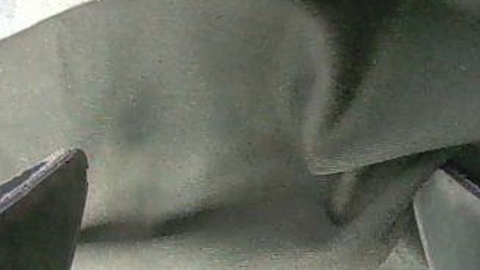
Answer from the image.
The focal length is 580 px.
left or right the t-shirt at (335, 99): right
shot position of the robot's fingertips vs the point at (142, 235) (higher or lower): higher
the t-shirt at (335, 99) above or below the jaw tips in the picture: above
